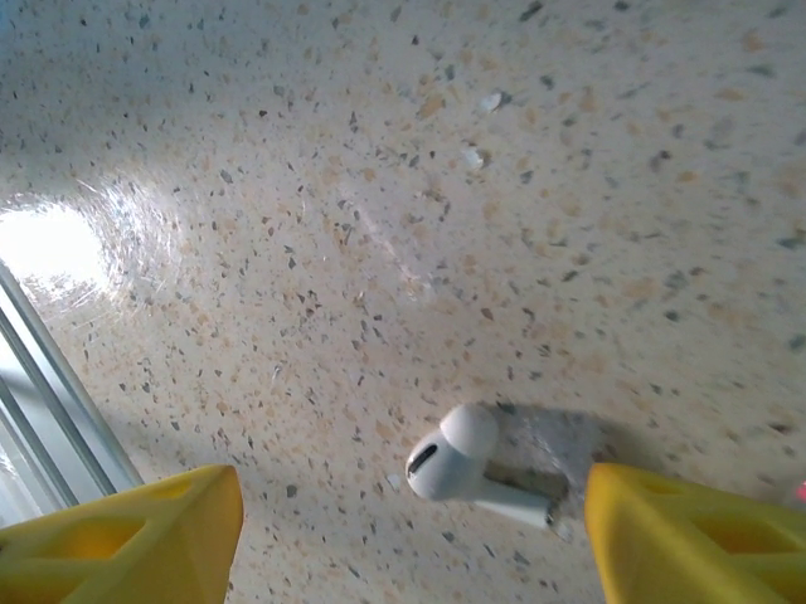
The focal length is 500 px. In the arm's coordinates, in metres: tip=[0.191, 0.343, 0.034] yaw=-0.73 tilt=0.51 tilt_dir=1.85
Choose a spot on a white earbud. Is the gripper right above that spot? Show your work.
White earbud: pixel (446, 464)
Where the gripper would land: (435, 461)
Error right in the picture ≈ 0.002 m
Error up in the picture ≈ -0.001 m
Picture right, in the arm's axes = (cos(yaw), sin(yaw)) = (cos(-0.73), sin(-0.73)) = (0.745, -0.667)
Picture up, in the arm's axes = (-sin(yaw), cos(yaw)) = (0.667, 0.745)
Move = error right × picture right + error up × picture up = 0.002 × (0.745, -0.667) + (-0.001) × (0.667, 0.745) = (0.001, -0.002) m
Target = tip + move = (0.191, 0.343) + (0.001, -0.002) = (0.192, 0.341) m
Length of the move = √(0.001² + (-0.002)²) = 0.002 m
Lined up (within 0.02 m)? 0.002 < 0.02, so yes
